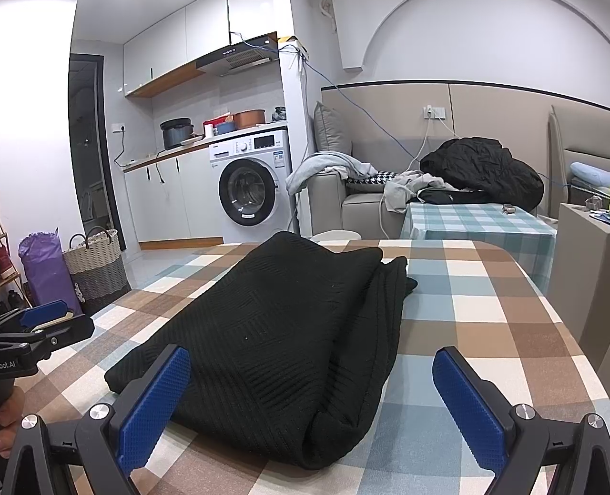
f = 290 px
Input: Let me check the distance from point <137, 318> to point <153, 432>.
a) 0.41 metres
b) 0.24 metres
Output: a
Input: Let me check the distance from point <87, 249> to point <480, 128>.
a) 0.35 metres
b) 0.72 metres
c) 3.05 metres
d) 1.48 metres
Output: c
Input: Let me check the distance from point <426, 416> to point <172, 104>.
a) 6.42 metres
b) 11.18 metres
c) 3.68 metres
Output: c
Input: Point <153, 432> closer than point <137, 318>?
a) No
b) Yes
Output: b
Input: closest to cam between point <480, 128> and point <140, 216>?
a) point <140, 216>
b) point <480, 128>
Output: b
